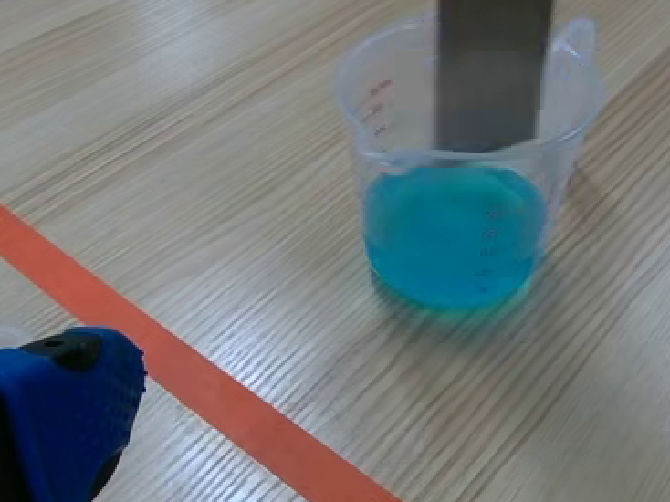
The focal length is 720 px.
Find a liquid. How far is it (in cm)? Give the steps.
Location: (451, 232)
Endpoints: (366, 236), (541, 236)
Span in the image = 541 - 366 = 175 px
Physical span ~ 6.7 cm
Distance from the camera = focal length * physical span / span in the image = 720 * 6.7 / 175 = 27.6 cm
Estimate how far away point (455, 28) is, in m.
0.226
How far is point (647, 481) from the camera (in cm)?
24.1
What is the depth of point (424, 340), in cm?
28.5
